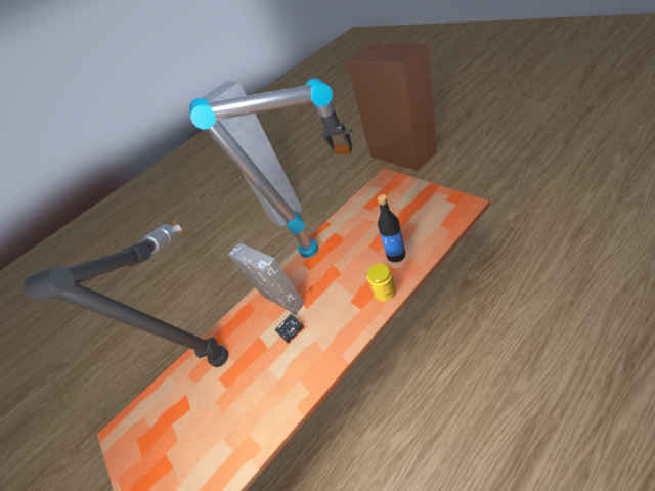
<question>Depth to the box at 267,277, please.</question>
<answer>It's 108.0 centimeters away.</answer>
<question>please estimate depth for the bottle at 390,232</question>
<answer>The bottle at 390,232 sits about 114.9 centimeters away.</answer>
<question>Between the surface at 296,266 and the jar at 382,282, which is further from where the shot was taken?</question>
<answer>That would be the surface at 296,266.</answer>
<question>Which is closer: the surface at 335,228, the surface at 385,235?</question>
<answer>Looks like the surface at 385,235.</answer>
